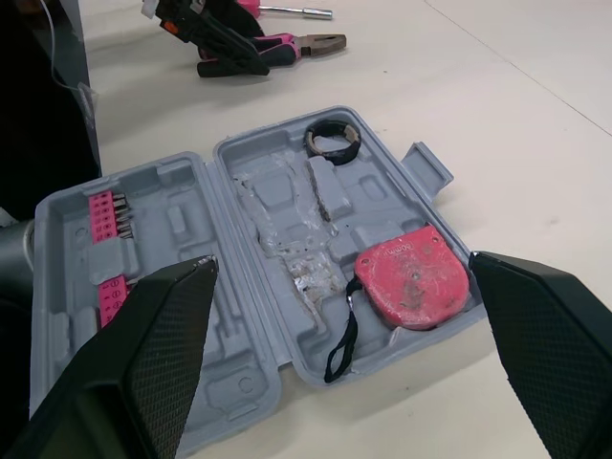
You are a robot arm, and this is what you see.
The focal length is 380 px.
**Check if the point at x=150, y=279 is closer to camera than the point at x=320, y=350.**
yes

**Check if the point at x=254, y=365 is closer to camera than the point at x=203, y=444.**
no

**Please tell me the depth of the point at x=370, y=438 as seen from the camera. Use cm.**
~18.7 centimeters

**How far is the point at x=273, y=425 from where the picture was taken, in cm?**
~19.2 centimeters

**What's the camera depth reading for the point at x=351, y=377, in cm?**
~18.6 centimeters

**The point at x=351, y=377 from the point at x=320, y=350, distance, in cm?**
~2.5 centimeters

